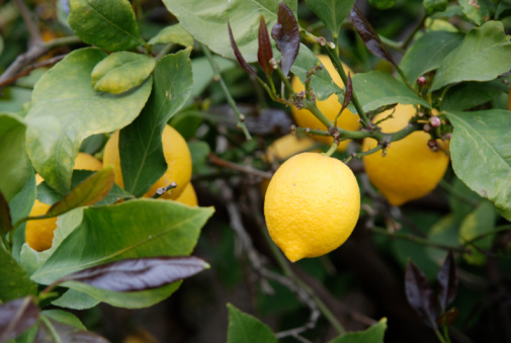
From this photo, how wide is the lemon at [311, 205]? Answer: 71mm
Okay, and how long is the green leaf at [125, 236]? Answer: 113mm
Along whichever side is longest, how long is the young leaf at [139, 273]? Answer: 84mm
